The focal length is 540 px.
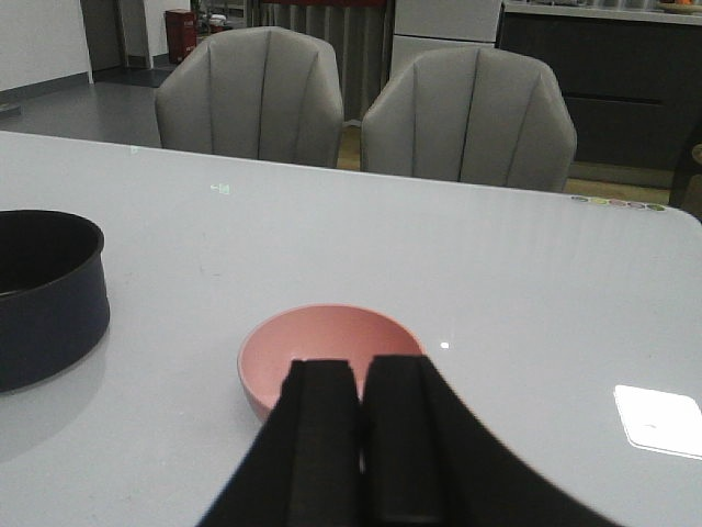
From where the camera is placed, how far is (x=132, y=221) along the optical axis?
2.340 ft

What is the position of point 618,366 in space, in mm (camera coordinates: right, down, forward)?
(246, 105, 496)

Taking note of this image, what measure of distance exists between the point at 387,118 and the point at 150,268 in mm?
802

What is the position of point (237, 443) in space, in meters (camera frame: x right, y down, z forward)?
(-0.080, 0.138, 0.391)

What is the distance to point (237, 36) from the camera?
1400 millimetres

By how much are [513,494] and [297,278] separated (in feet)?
1.77

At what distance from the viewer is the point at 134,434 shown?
0.40 metres

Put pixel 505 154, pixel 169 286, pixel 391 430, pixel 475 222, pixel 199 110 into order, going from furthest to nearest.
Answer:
pixel 199 110 → pixel 505 154 → pixel 475 222 → pixel 169 286 → pixel 391 430

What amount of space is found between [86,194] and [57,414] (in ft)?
1.50

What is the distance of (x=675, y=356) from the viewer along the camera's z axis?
0.51m

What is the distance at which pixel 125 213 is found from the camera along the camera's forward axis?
73.3 centimetres

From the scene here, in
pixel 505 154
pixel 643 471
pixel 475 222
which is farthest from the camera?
pixel 505 154

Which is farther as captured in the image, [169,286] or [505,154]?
[505,154]

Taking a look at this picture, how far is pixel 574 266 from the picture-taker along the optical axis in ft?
2.18

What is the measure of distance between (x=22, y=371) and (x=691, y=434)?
52.2 cm

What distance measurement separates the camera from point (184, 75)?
1363 mm

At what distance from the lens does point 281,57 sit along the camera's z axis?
1.39 meters

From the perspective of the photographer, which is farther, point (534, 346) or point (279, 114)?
point (279, 114)

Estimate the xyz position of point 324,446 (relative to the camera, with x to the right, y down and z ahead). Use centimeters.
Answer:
(-0.4, 3.0, 8.5)

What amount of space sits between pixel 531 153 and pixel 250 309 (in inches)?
35.86

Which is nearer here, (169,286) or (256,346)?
(256,346)

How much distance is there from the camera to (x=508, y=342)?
519 millimetres

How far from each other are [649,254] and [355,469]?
0.74 m
